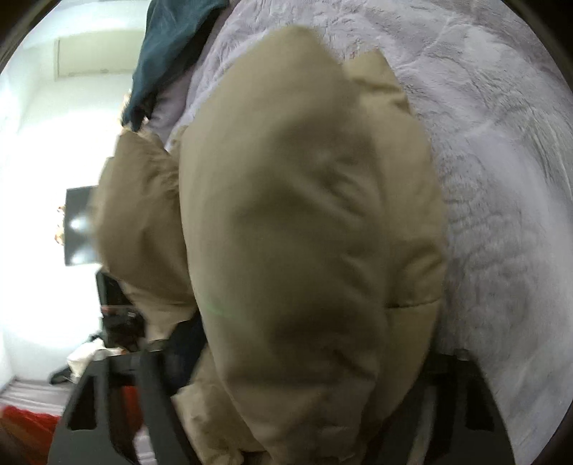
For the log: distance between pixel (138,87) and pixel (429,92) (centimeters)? 52.8cm
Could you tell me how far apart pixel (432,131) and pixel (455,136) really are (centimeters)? 1.0cm
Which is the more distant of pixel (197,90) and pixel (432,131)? Pixel (197,90)
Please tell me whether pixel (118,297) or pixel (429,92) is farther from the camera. Pixel (118,297)
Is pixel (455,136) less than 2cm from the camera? No
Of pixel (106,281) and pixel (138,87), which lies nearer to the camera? Pixel (106,281)
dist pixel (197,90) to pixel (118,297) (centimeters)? 37.5cm
